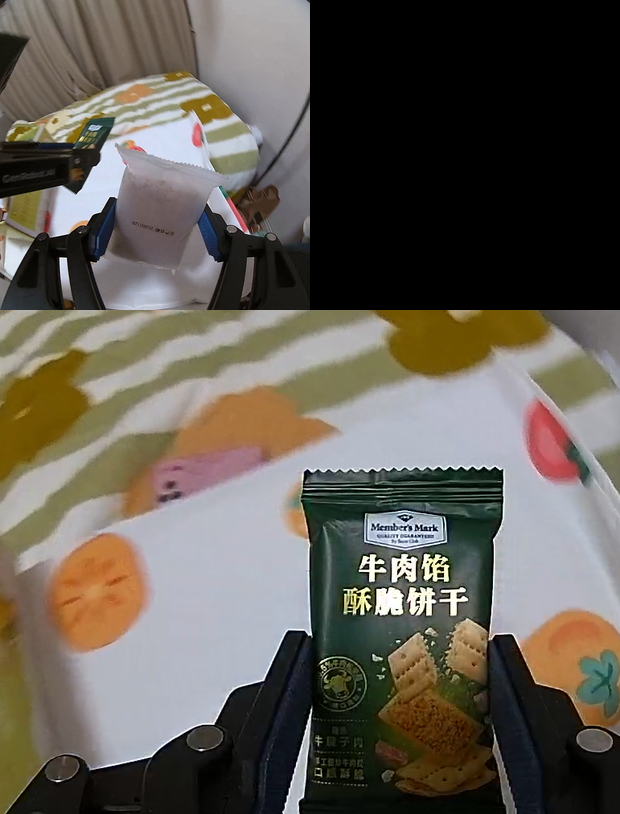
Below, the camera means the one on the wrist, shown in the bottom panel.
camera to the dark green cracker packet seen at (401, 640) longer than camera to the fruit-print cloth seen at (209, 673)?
Nope
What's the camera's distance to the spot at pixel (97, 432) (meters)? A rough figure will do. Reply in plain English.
The spot at pixel (97, 432) is at a depth of 0.62 m.
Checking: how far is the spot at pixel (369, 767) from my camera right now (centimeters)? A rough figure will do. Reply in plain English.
From where the picture was taken, the spot at pixel (369, 767) is about 11 cm away.
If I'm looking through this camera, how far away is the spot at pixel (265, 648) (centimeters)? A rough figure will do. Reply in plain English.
From the viewpoint of this photo, the spot at pixel (265, 648) is 29 cm away.
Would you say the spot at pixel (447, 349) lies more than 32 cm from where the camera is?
Yep
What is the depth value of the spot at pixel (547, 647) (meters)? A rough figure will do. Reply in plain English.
Seen from the camera, the spot at pixel (547, 647) lies at a depth of 0.27 m.
